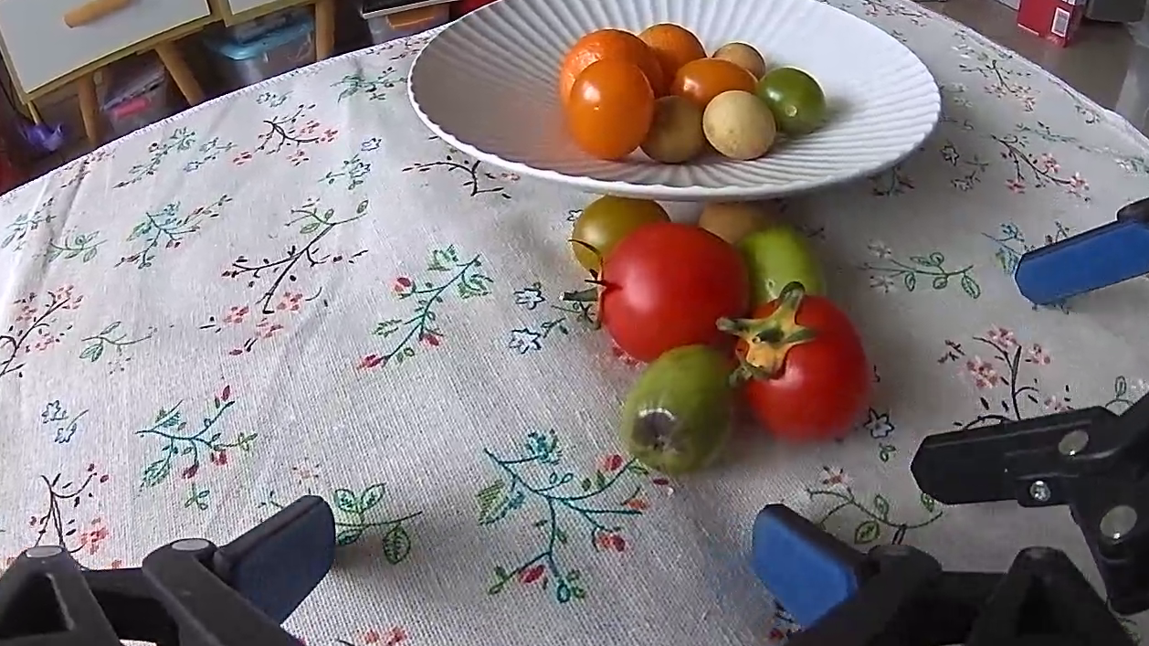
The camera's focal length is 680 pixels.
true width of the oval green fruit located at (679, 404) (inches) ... 1.0
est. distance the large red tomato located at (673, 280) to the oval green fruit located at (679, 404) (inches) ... 1.4
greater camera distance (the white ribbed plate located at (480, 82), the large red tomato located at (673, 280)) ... white ribbed plate
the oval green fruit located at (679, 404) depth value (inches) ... 6.0
